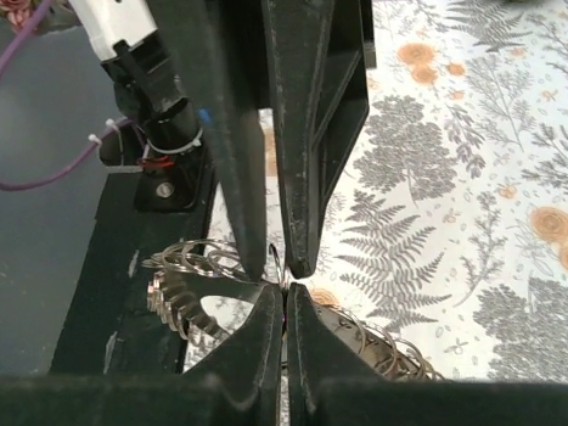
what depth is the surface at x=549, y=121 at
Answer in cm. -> 51.9
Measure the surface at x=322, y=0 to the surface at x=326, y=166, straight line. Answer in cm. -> 5.6
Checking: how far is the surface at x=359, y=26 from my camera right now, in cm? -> 15.9
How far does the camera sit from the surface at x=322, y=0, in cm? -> 12.7
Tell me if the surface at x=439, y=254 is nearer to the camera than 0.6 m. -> Yes.
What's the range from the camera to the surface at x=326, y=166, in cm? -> 16.6
